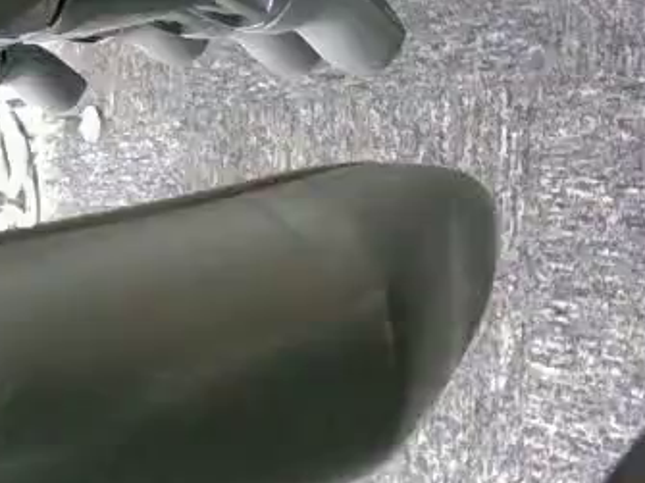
* **range pixel column 474, row 122 to pixel column 203, row 145 (cm):** 32.4
* **real distance pixel column 551, row 77 to pixel column 361, row 129 (cm):** 16.5
* **measured distance pixel column 524, row 245 to pixel column 601, row 318 (cm):** 6.8
